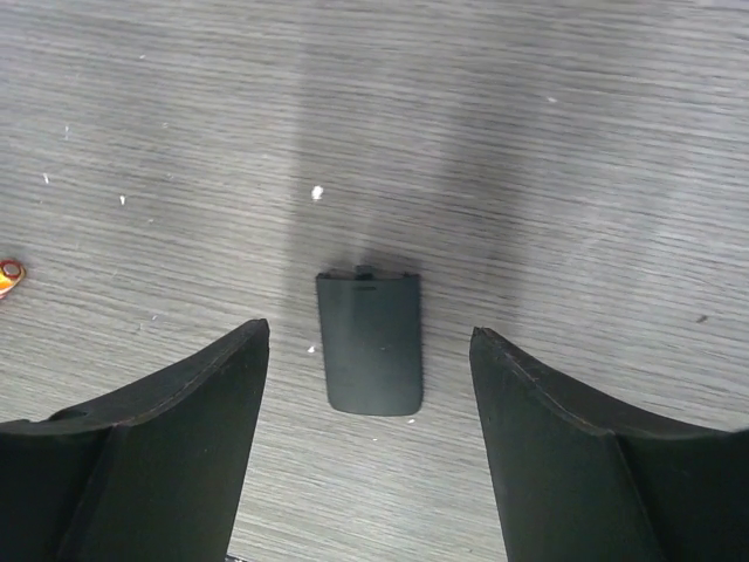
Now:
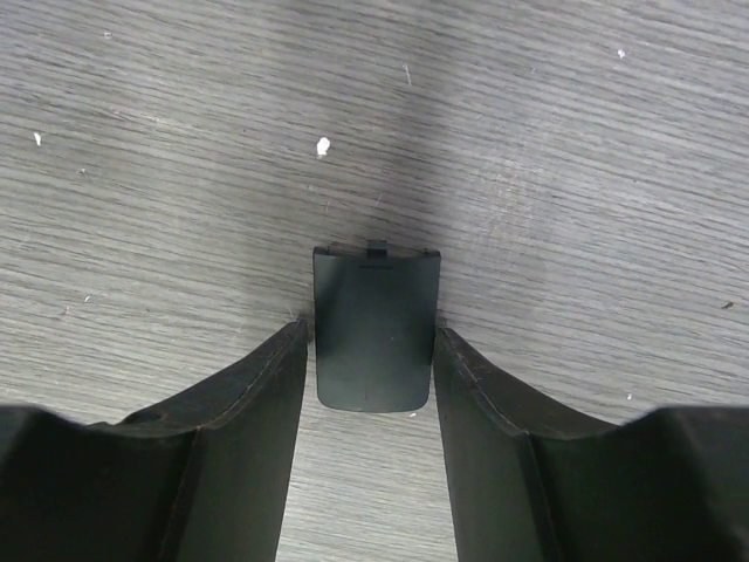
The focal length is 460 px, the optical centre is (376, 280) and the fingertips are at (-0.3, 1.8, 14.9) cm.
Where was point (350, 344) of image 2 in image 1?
[349, 354]
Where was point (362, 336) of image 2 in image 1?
[358, 347]
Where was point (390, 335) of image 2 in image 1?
[381, 346]
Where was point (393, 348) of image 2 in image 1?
[385, 357]
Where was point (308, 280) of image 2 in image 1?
[314, 300]
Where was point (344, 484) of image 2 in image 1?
[357, 484]
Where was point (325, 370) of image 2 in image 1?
[332, 377]
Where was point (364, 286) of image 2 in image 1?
[356, 304]
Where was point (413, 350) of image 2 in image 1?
[403, 359]
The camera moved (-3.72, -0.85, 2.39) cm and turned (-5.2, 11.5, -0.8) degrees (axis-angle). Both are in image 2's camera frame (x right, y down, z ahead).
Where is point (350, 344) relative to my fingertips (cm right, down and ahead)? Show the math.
Same point in image 1: (349, 354)
Lens distortion: small
Without the rotation = (349, 354) rotated by (5.2, -11.5, 0.8) degrees = (254, 312)
Shift in x = 254 − 350 = -96 px
Pixels from centre = 254 − 376 = -122 px
Depth = (focal length × move right − pixels from centre × move ahead) / shift = (460 × (-3.72) − (-122) × 2.39) / (-96) = (-1711.2 − (-291.58)) / (-96) = -1419.62 / (-96) = 14.8 cm
Right of the camera = (x − centre x) × depth / focal length = (350 − 376) × 14.8 / 460 = -0.8 cm
Down from the camera = (y − centre y) × depth / focal length = (344 − 280) × 14.8 / 460 = 2.1 cm
Offset = (right, down, depth) − fingertips = (-0.8, 2.1, 14.8) − (-0.3, 1.8, 14.9) = (-0.5, 0.3, -0.1) cm
Would the fingertips close on that exact spot? yes
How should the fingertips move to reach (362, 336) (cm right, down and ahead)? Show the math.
Same point in image 1: (358, 347)
Lens distortion: small
Without the rotation = (358, 347) rotated by (5.2, -11.5, 0.8) degrees = (263, 305)
Shift in x = 263 − 362 = -99 px
Pixels from centre = 263 − 376 = -113 px
Depth = (focal length × move right − pixels from centre × move ahead) / shift = (460 × (-3.72) − (-113) × 2.39) / (-99) = (-1711.2 − (-270.07)) / (-99) = -1441.13 / (-99) = 14.6 cm
Right of the camera = (x − centre x) × depth / focal length = (362 − 376) × 14.6 / 460 = -0.4 cm
Down from the camera = (y − centre y) × depth / focal length = (336 − 280) × 14.6 / 460 = 1.8 cm
Offset = (right, down, depth) − fingertips = (-0.4, 1.8, 14.6) − (-0.3, 1.8, 14.9) = (-0.1, 0.0, -0.3) cm
Would the fingertips close on that exact spot? yes
